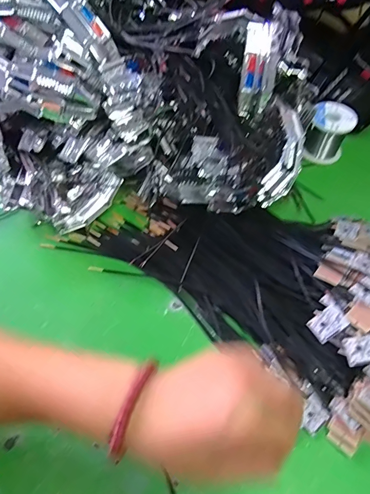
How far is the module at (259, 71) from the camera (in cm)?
41.4
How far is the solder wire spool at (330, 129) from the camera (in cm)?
53.5
